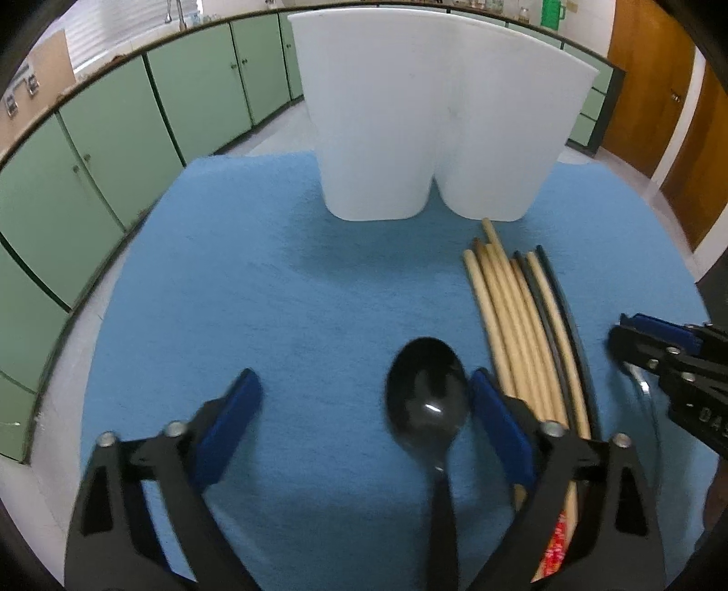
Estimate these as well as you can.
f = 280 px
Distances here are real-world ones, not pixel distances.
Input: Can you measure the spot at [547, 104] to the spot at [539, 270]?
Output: Just about 91 millimeters.
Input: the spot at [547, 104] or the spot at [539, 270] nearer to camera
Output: It looks like the spot at [547, 104] is nearer.
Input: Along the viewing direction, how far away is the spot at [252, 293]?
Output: Estimated at 156 millimeters.
